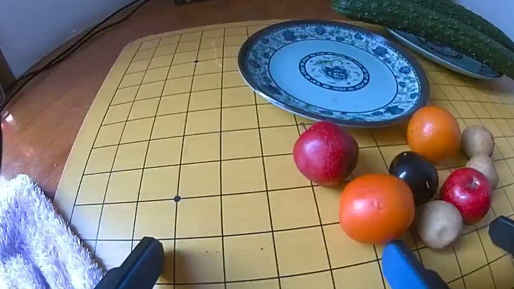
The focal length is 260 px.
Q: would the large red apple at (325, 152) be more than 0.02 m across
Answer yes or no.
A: yes
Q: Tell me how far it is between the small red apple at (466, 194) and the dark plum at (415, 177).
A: 0.031 m
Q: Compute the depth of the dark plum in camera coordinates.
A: 0.112 m
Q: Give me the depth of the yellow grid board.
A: 0.151 m
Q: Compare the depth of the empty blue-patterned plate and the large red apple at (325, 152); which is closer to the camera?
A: the large red apple
